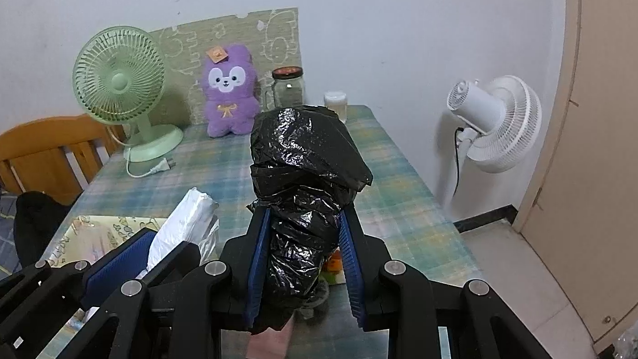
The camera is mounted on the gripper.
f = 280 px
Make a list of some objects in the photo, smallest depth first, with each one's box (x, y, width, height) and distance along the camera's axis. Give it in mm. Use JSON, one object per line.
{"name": "green electric fan", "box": [73, 26, 110, 136], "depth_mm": 468}
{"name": "white wall fan", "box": [447, 75, 95, 115], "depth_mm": 619}
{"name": "glass jar", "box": [272, 66, 32, 42], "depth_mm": 630}
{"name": "purple plush toy", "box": [202, 44, 58, 93], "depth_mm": 644}

